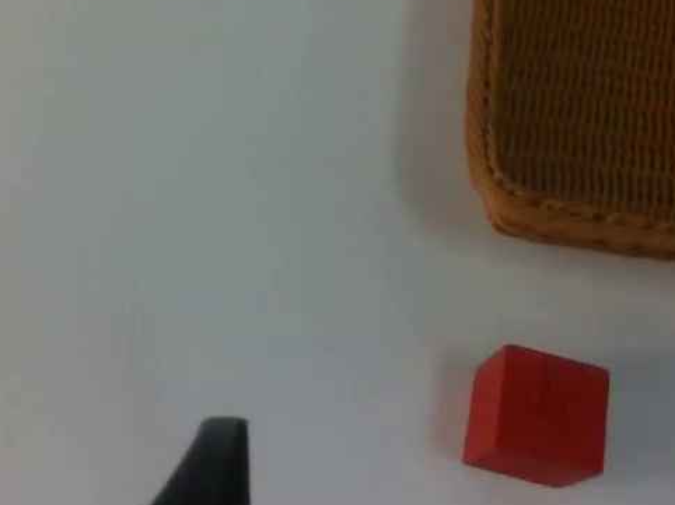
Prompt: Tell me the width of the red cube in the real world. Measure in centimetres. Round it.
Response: 6 cm

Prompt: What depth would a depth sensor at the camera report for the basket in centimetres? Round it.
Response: 51 cm

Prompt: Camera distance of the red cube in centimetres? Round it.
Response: 38 cm

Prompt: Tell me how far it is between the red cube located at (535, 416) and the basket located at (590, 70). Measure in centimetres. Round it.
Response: 23 cm

